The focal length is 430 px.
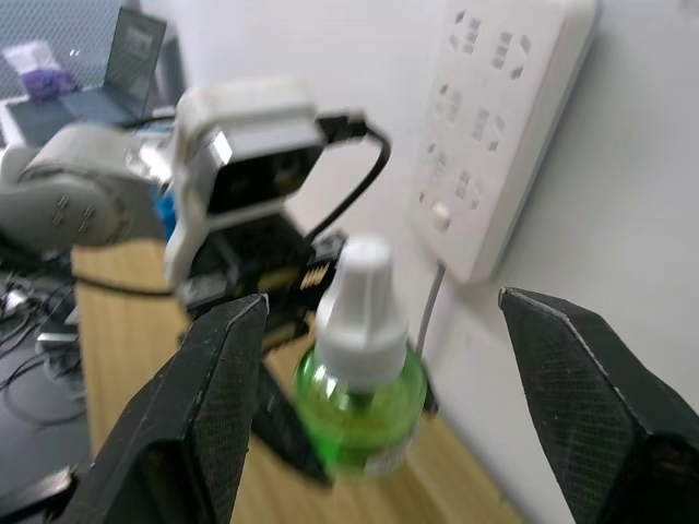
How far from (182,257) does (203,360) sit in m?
0.126

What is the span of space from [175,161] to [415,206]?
20.0 centimetres

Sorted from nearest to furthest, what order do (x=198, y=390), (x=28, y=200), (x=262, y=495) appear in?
(x=198, y=390) → (x=28, y=200) → (x=262, y=495)

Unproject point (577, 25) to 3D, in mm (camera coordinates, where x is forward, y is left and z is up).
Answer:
(189, -102, 105)

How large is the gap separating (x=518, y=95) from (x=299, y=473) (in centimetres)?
20.3

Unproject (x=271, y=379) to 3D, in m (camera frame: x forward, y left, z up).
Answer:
(0.162, 0.030, -0.046)

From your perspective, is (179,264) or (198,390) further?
(179,264)

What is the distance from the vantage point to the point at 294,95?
0.150 m

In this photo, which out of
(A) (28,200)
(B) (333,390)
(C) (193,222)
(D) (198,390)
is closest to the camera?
(D) (198,390)

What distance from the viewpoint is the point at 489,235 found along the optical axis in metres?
0.268

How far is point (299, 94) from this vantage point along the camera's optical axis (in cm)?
15.1

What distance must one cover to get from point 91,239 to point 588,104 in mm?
286

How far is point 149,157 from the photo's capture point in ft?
0.790

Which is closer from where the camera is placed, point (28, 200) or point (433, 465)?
point (28, 200)

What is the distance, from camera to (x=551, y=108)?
21.4cm

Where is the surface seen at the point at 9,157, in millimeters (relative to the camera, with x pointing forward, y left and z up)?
(224, 182, 54)

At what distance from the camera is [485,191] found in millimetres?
258

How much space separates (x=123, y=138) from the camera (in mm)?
248

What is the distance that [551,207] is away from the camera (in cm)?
26.1

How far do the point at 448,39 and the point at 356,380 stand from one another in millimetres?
214

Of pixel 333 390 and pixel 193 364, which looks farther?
pixel 333 390

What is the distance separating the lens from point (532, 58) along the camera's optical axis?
8.11 inches

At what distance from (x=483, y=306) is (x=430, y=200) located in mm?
97
